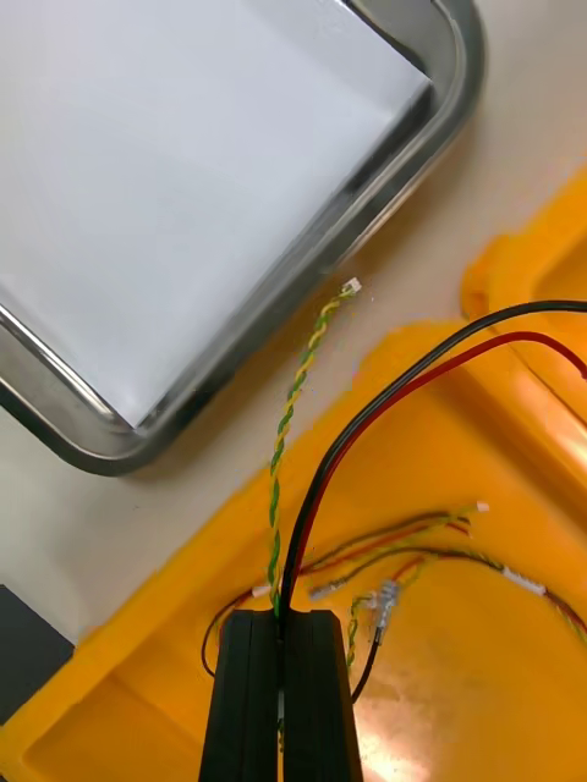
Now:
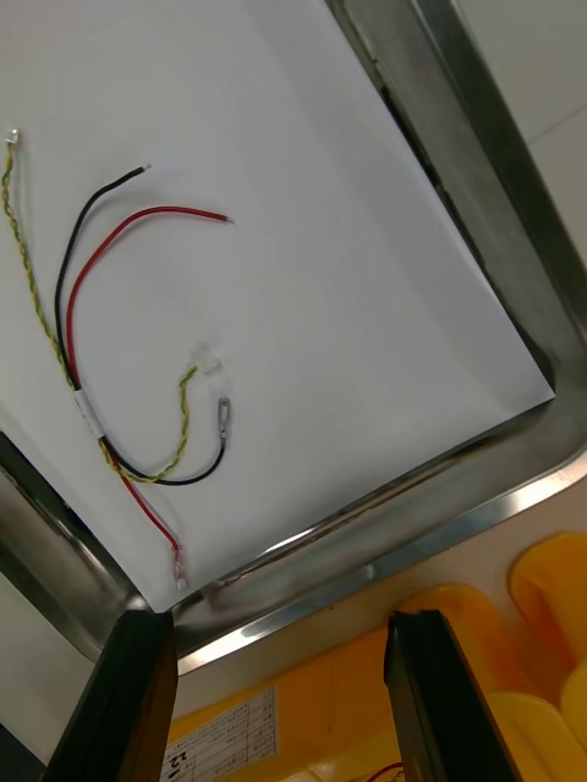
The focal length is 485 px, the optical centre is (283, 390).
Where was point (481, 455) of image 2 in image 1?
[382, 163]
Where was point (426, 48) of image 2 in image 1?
out of view
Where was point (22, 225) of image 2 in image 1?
out of view
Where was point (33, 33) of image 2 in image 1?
out of view
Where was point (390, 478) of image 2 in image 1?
[312, 223]
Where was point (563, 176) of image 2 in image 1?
out of view
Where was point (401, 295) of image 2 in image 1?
[270, 38]
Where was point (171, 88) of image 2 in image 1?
out of view
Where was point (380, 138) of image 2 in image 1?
out of view
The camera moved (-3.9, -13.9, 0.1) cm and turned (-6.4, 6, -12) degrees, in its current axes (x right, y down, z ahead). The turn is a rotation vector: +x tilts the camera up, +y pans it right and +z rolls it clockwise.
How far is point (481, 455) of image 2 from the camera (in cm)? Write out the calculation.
In image 1: (382, 163)
Lens distortion: small
Without the rotation = (382, 163) rotated by (6.4, -6, 12) degrees = (387, 121)
Parallax in y = 121 − 455 = -334 px
Pixels from centre = 121 − 390 = -269 px
Depth = (focal length × move down − pixels from centre × move ahead) / parallax = (485 × (-13.9) − (-269) × 0.1) / (-334) = (-6741.5 − (-26.9)) / (-334) = -6714.6 / (-334) = 20.1 cm
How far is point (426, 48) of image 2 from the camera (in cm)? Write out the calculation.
In image 1: out of view, so can't triangulate
Depth ≈ 14.4 cm
